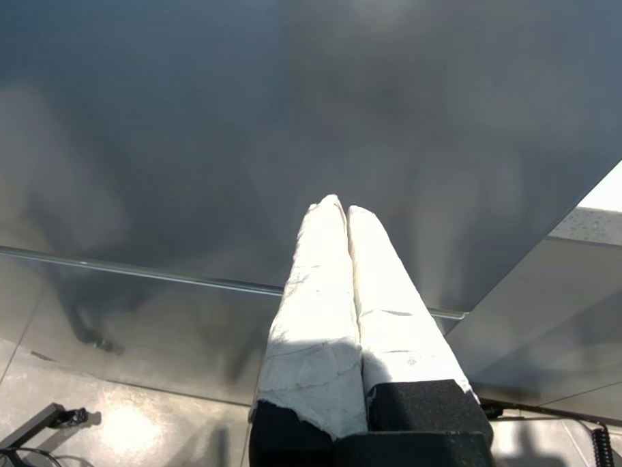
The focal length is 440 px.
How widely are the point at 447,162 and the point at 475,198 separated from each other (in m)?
0.034

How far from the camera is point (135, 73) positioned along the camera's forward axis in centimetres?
19.6

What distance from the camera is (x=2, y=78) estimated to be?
20.9 centimetres

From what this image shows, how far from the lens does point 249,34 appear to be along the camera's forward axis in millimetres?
170

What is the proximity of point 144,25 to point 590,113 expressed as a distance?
18.1 cm

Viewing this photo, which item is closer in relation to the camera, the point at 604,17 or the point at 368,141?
the point at 604,17

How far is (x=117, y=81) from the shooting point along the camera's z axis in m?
0.202

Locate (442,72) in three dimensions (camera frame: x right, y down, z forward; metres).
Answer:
(0.051, -0.062, 0.172)

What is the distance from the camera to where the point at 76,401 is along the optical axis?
103.0 centimetres

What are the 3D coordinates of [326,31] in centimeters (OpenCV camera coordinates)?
(0.6, -7.4, 16.5)

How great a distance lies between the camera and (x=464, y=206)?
9.59 inches

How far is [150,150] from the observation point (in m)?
0.242

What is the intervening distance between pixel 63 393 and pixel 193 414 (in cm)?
32.1

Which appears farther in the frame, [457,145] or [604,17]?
[457,145]

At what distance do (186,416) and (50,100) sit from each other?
96.1 cm

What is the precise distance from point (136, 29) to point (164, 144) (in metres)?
0.069

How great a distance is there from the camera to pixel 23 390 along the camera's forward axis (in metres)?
1.035

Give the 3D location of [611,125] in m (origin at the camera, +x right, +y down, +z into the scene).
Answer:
(0.122, -0.044, 0.183)

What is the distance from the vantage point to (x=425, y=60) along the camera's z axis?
0.554 ft

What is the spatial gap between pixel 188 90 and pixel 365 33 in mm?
85
